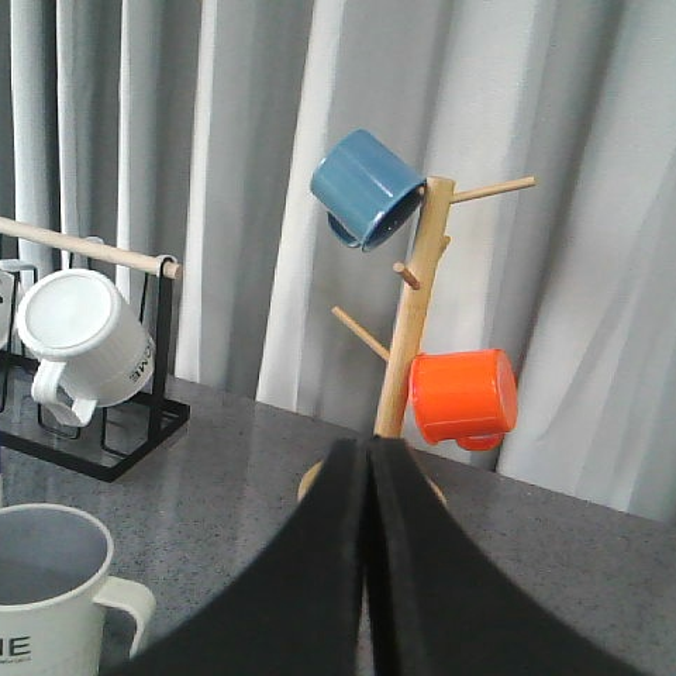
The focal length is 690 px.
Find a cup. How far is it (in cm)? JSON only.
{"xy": [78, 324], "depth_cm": 52.0}
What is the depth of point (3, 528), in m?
0.37
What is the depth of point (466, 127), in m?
0.63
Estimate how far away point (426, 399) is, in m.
0.55
